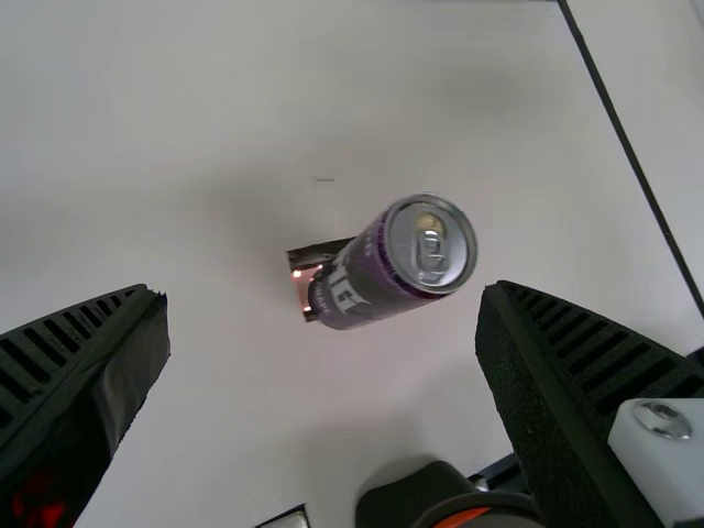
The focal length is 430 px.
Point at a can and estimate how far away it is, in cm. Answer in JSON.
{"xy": [414, 255], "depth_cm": 21.9}
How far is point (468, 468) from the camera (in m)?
0.358
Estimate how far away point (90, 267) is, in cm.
30.3
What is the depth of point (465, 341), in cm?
38.7
